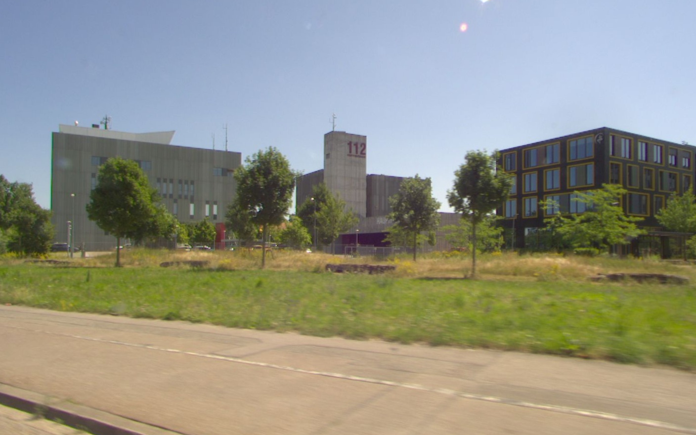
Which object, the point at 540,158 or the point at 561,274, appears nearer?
the point at 561,274

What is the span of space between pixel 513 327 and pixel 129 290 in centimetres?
1110

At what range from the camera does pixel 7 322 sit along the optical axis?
29.2ft

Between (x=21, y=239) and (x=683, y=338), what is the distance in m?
55.1

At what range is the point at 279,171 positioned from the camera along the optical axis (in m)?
26.6

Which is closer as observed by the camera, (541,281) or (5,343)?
(5,343)

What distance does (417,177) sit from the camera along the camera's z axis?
1522 inches

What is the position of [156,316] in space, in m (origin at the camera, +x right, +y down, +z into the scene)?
(-3.67, 1.82, 9.40)

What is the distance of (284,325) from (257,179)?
1873cm

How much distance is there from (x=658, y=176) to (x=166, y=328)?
7292 centimetres

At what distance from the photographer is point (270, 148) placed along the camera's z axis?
26547 millimetres

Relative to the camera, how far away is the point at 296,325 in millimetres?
8141

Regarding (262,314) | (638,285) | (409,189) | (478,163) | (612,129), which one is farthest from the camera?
(612,129)

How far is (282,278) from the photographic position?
20.6 m

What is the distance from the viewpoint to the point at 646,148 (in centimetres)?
6405

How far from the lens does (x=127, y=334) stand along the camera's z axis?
25.2ft

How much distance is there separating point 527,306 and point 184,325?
680 centimetres

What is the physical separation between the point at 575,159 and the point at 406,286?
5531 centimetres

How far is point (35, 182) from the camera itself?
49.4 meters

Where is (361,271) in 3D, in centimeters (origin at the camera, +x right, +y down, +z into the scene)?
(66, 259, 2415)

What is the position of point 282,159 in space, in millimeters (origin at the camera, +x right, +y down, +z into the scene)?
(-3715, -3158, 27974)

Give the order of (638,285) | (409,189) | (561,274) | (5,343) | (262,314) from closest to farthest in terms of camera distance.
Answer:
(5,343), (262,314), (638,285), (561,274), (409,189)
